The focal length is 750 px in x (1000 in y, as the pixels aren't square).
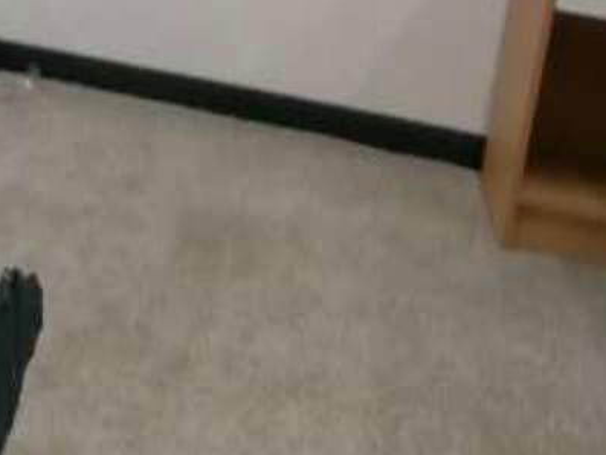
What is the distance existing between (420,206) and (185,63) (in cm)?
53.1

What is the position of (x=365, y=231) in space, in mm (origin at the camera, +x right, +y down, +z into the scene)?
(95, 5, 1147)

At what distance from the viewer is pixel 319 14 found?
56.19 inches

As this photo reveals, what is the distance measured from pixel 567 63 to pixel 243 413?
905 millimetres

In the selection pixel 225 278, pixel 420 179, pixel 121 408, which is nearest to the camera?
pixel 121 408

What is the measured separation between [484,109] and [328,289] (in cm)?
60.3

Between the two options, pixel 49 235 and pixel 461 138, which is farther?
pixel 461 138

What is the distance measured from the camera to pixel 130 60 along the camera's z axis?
1506 mm

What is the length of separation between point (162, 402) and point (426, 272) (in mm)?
458

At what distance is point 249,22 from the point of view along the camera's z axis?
1449 millimetres

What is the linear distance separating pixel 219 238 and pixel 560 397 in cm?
48.1

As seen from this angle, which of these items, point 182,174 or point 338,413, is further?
point 182,174

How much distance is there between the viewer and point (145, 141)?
1320 mm

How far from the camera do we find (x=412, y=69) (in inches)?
56.51

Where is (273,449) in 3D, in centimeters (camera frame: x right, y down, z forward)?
(-2.8, 15.8, 70.2)

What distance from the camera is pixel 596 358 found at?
93.0 cm

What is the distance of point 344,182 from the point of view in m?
1.302

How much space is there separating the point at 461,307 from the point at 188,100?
730 mm

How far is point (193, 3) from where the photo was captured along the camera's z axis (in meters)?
1.451

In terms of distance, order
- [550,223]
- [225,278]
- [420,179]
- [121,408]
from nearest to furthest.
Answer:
[121,408] < [225,278] < [550,223] < [420,179]

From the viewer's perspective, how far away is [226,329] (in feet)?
2.832

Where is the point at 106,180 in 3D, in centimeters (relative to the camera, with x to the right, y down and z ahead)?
(-30.5, -5.4, 116.0)

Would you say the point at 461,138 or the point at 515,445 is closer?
the point at 515,445
